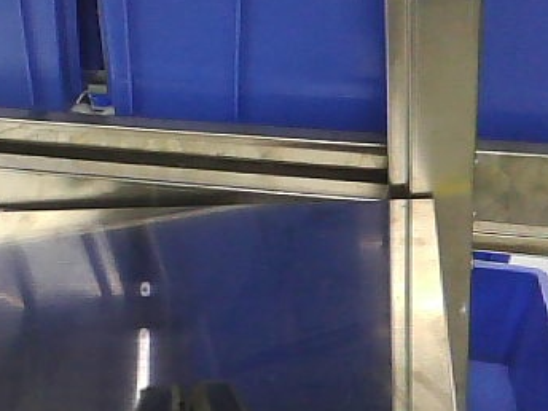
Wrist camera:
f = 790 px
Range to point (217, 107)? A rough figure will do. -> 29 inches.
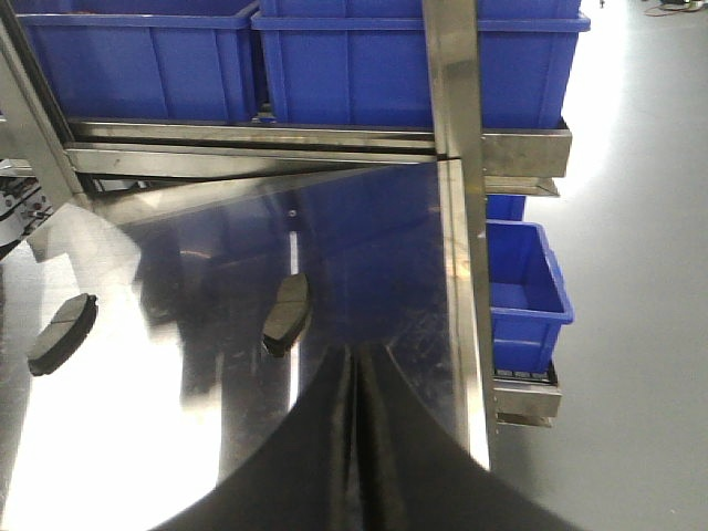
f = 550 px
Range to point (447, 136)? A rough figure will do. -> 30 inches.
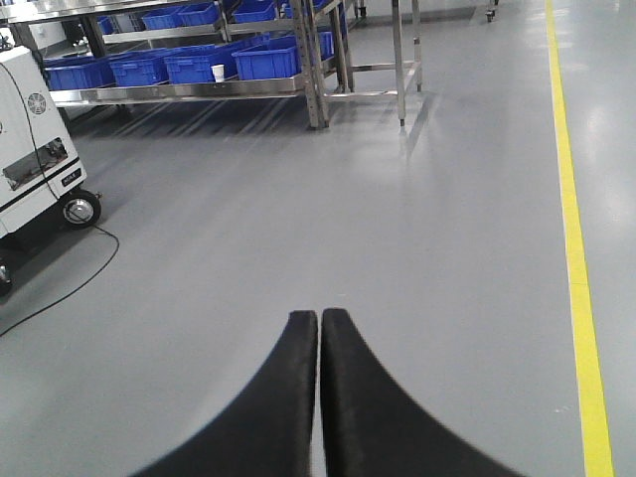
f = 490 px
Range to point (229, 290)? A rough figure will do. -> 69 inches.
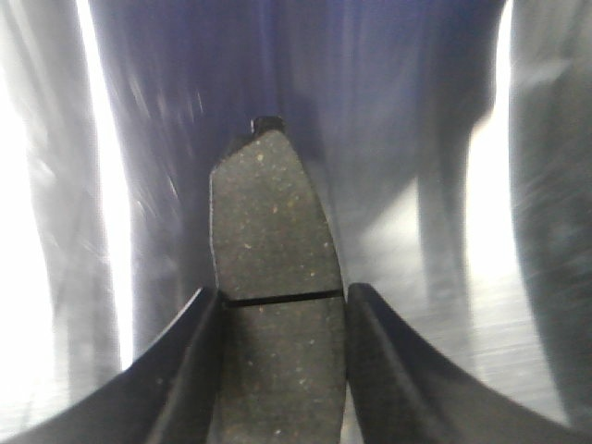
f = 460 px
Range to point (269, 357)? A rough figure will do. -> 5 inches.
